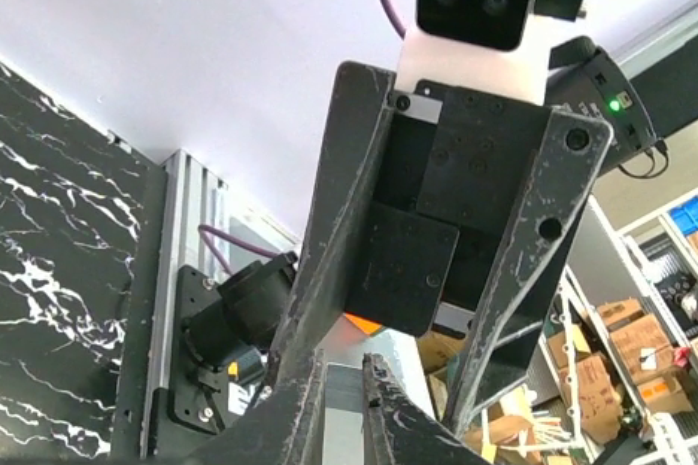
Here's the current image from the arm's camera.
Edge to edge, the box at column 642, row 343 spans 1.1 feet.
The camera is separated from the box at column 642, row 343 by 12.8 feet.
